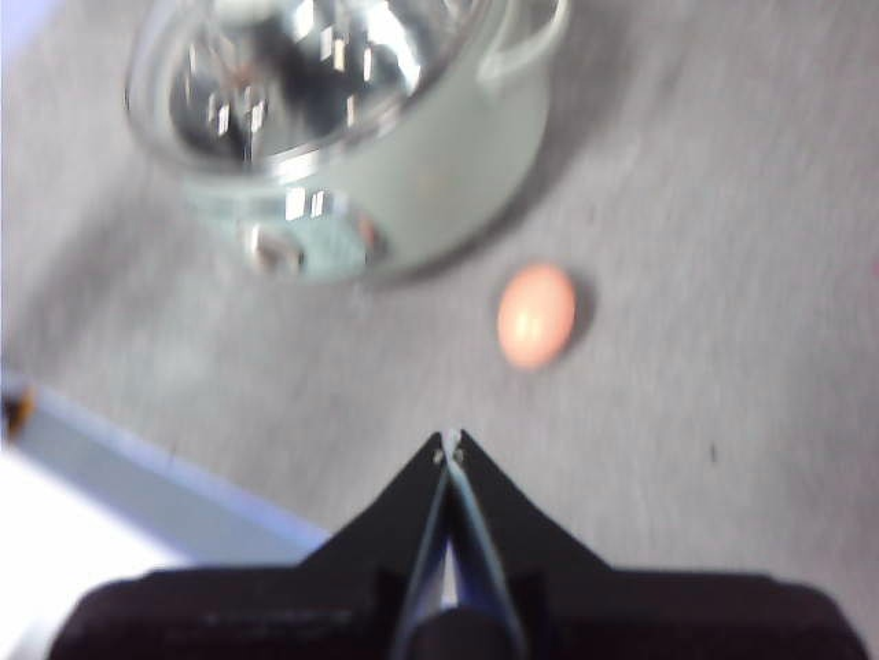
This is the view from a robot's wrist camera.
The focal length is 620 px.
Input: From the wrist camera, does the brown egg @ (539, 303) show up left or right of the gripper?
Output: right
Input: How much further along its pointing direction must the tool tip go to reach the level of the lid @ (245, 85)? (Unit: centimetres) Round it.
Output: 37
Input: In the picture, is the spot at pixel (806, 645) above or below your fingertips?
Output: Below
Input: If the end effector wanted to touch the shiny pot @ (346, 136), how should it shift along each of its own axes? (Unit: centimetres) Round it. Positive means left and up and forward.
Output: (5, 5, 20)
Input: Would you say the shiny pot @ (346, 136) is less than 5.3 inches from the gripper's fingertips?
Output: No
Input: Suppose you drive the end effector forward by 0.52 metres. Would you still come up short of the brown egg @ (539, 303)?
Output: No
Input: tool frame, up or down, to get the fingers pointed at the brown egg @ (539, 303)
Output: down
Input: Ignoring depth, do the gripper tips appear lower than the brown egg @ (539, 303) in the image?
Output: Yes
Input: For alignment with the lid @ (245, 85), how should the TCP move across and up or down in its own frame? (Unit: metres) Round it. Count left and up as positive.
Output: (0.15, 0.07)
